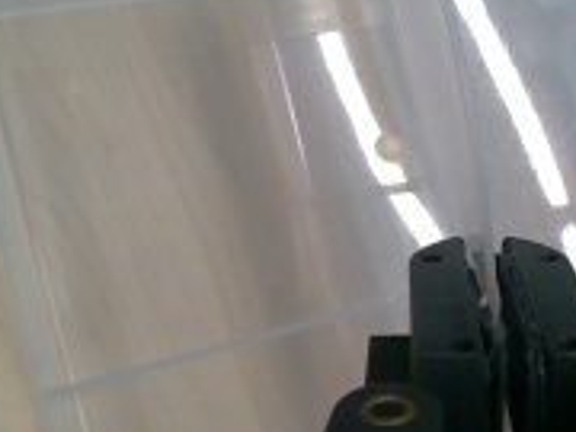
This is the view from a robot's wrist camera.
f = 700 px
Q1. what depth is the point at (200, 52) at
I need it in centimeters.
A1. 29.3 centimeters

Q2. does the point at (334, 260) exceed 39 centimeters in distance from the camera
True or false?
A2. False

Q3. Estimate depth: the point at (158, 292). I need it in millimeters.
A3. 272 millimeters

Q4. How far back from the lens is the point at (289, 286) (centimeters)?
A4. 27.7 centimeters

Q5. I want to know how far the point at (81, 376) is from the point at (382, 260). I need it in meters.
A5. 0.118 meters

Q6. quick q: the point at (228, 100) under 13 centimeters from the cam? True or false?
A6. False

